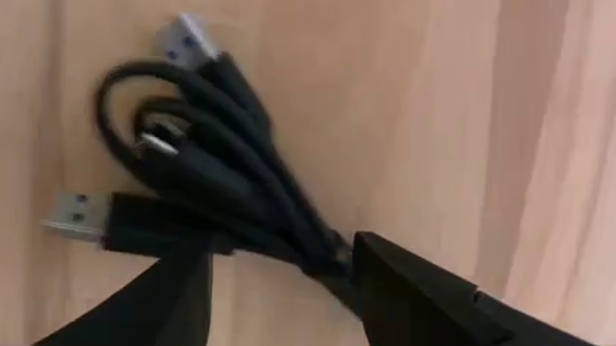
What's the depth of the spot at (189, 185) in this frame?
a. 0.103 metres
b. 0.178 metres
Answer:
a
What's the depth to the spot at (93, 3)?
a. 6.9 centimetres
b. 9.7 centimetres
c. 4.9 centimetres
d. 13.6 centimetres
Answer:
b
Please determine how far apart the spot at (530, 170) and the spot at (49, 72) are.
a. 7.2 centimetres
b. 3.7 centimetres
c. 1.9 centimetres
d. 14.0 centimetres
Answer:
d
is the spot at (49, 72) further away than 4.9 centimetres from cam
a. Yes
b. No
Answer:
a
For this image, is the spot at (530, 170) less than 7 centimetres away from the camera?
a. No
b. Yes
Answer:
a
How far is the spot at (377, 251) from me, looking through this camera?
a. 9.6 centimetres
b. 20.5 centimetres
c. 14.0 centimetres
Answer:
a
